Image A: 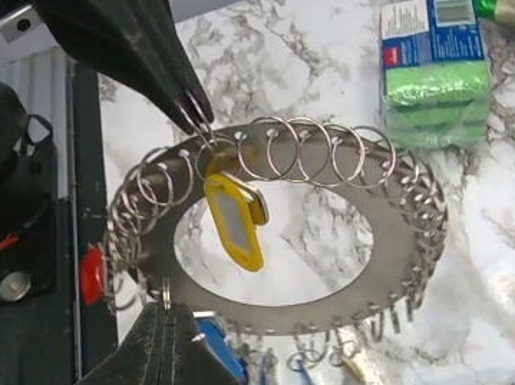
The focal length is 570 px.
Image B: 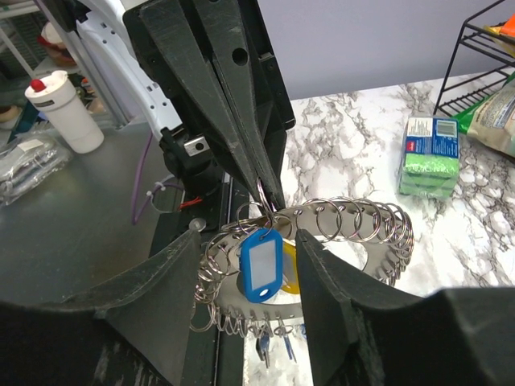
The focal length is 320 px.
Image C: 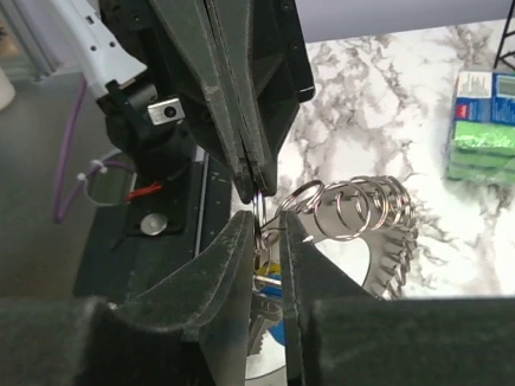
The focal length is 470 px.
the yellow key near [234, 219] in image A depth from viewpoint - 22cm
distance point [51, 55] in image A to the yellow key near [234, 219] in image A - 59cm
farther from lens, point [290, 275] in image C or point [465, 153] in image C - point [465, 153] in image C
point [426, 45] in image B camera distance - 67cm
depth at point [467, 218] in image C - 48cm
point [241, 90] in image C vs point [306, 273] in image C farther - point [241, 90] in image C
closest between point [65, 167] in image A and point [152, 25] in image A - point [152, 25] in image A
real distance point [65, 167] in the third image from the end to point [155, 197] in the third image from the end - 40cm
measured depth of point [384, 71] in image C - 66cm
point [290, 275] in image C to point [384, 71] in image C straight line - 62cm
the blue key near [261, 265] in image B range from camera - 15cm
